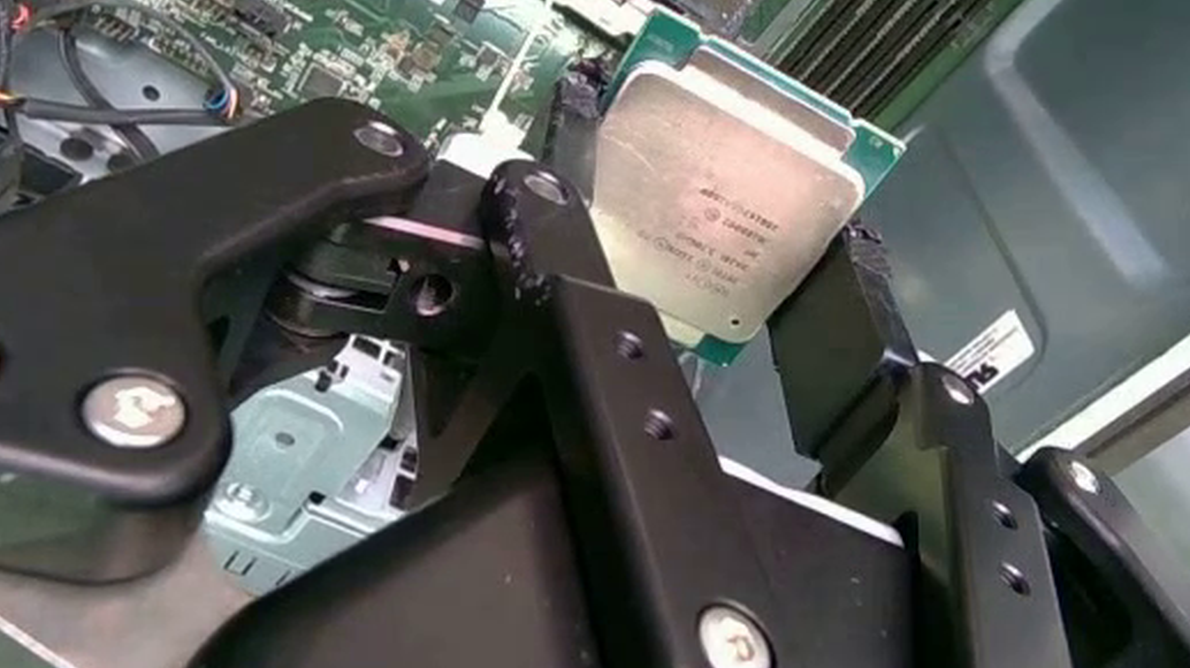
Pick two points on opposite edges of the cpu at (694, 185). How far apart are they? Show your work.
Physical size ≈ 4.3 cm
Opposite edges: (598, 129), (818, 259)
Size in pixels = √((818 - 598)² + (259 - 129)²) = 256 px
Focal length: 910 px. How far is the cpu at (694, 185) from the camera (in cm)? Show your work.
Depth = focal length × physical size / size in pixels = 910 × 4.3 / 256 = 15.3 cm
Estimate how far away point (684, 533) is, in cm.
7.0
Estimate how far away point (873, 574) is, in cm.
8.8
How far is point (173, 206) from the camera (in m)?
0.08
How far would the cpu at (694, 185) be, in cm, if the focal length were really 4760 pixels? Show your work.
Depth = focal length × physical size / size in pixels = 4760 × 4.3 / 256 = 80.0 cm
